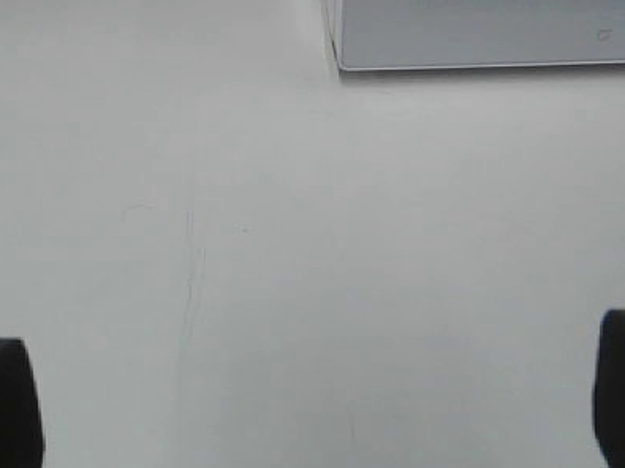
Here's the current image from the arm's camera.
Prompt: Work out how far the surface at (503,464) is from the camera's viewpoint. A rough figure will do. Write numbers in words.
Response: three hundred sixty-eight millimetres

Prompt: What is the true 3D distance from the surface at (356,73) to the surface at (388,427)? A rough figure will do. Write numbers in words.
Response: two hundred sixty millimetres

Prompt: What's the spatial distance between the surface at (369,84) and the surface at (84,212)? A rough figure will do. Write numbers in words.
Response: two hundred eight millimetres

